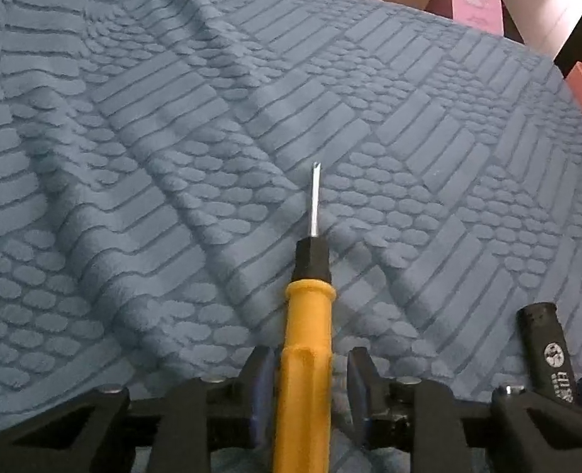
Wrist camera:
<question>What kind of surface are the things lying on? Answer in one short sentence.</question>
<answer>They are lying on a blue-grey fabric with a quilted, textured pattern.</answer>
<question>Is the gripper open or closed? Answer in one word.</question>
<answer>Open</answer>
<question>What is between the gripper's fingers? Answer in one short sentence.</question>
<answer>The yellow handle of a screwdriver is between the fingers.</answer>
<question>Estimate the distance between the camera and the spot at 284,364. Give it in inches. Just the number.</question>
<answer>6.0</answer>
